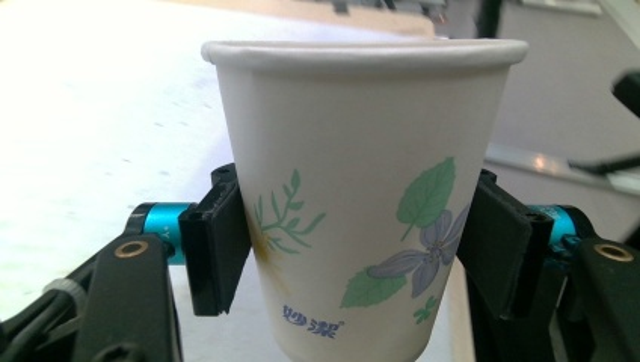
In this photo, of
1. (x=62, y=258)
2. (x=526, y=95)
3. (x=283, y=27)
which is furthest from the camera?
(x=526, y=95)

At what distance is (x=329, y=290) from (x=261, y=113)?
44mm

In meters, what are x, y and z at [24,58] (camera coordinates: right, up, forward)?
(-0.288, 0.120, 0.317)

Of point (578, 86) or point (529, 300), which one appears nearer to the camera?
point (529, 300)

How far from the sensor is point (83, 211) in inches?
8.10

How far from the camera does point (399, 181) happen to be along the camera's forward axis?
2.49 inches

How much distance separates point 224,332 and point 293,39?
31.8 cm

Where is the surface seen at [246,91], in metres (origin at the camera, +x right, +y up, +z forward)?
(-0.014, 0.017, 0.061)

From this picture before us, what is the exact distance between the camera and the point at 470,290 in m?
0.187

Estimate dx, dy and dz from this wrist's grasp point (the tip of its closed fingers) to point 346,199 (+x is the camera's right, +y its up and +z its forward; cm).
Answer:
(-0.4, 0.4, -4.9)

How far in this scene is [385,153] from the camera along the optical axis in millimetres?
60

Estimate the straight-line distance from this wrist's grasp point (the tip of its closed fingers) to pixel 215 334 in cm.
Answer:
10.5

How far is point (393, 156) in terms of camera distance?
0.198 feet

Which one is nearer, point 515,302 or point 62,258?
point 515,302

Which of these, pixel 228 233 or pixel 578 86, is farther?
pixel 578 86

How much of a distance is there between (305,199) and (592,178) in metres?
1.416

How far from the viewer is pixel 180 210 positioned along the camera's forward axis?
8.1 cm

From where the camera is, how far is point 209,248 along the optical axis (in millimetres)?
73

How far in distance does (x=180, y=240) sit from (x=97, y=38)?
383 millimetres

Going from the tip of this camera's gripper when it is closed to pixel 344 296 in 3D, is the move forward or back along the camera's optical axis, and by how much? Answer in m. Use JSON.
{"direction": "back", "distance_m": 0.036}

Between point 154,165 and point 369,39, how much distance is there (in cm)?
28.3

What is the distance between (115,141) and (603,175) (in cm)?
144.6

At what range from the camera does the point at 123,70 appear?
0.313 metres

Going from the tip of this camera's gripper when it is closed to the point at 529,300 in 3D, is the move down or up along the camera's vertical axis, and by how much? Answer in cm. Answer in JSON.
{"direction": "down", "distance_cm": 2.0}

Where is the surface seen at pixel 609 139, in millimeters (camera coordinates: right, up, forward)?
(1133, 162, 1275)

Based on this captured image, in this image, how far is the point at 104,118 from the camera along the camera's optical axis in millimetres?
265

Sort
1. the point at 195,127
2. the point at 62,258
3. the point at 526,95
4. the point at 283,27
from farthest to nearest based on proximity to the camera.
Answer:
the point at 526,95 → the point at 283,27 → the point at 195,127 → the point at 62,258
